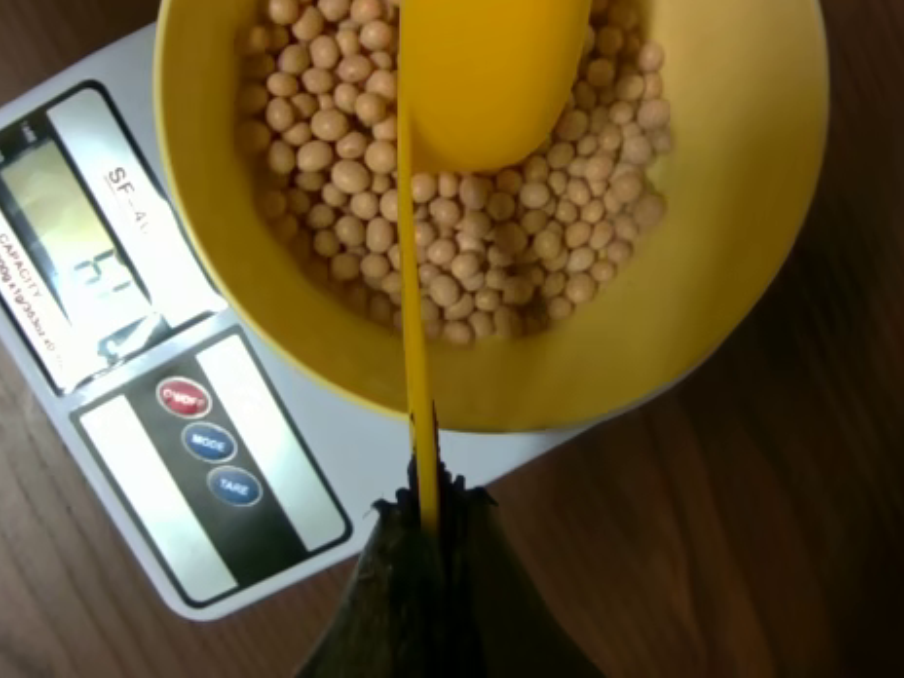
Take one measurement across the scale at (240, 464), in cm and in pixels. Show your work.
Real size: about 15.1 cm
Edge pixels: (21, 95), (321, 570)
Size in pixels = sqrt((321 - 21)^2 + (570 - 95)^2) = 562 px
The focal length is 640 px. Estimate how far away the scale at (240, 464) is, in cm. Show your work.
Depth = focal length * real size / size in pixels = 640 * 15.1 / 562 = 17.2 cm
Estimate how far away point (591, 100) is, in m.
0.147
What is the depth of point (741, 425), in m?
0.209
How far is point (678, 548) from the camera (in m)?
0.211
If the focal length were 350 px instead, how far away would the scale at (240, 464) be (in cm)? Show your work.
Depth = focal length * real size / size in pixels = 350 * 15.1 / 562 = 9.4 cm
